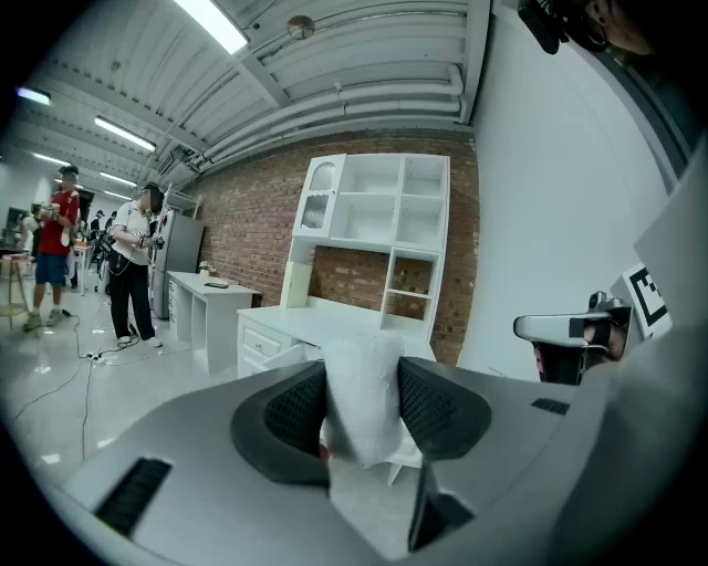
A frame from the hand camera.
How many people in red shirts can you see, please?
One person.

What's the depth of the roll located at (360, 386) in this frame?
0.08 m

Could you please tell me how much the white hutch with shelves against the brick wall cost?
Sorry, I can't tell from the photo.

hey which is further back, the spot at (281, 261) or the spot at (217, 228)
the spot at (217, 228)

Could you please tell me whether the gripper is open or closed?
Closed around a white object.

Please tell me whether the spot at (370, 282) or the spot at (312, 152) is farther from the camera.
the spot at (312, 152)

